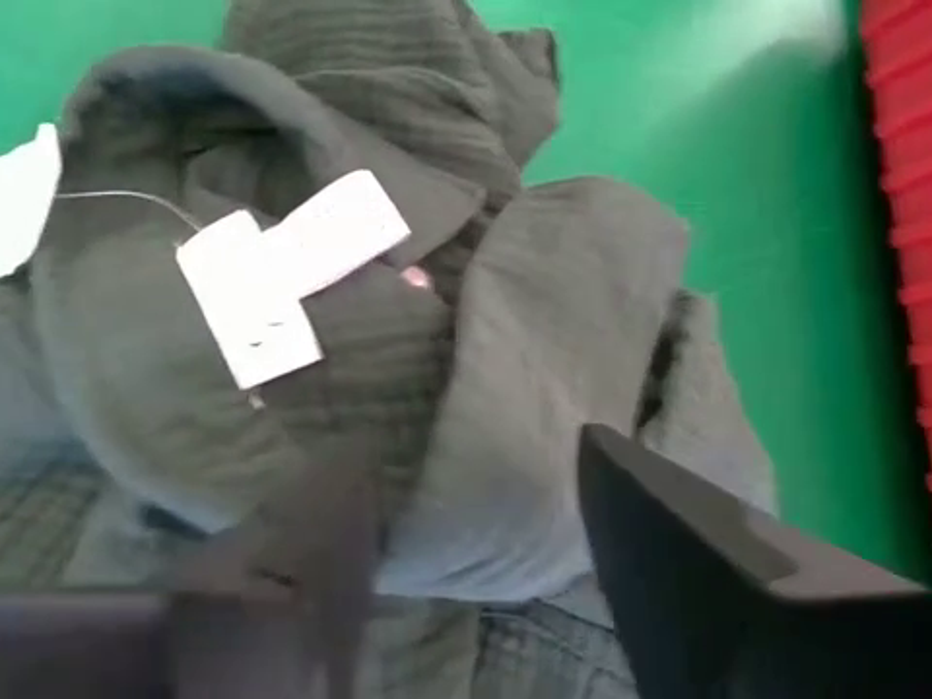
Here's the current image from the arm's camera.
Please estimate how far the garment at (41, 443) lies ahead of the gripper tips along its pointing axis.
Along the tool axis, the garment at (41, 443) sits beyond the tool tip by 5.1 cm.
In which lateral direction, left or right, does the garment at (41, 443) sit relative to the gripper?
The garment at (41, 443) is positioned to the gripper's left.
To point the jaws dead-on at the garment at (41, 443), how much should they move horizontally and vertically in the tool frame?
The alignment correction needed for the garment at (41, 443) in gripper coordinates is 11.3 cm left and 2.6 cm down.
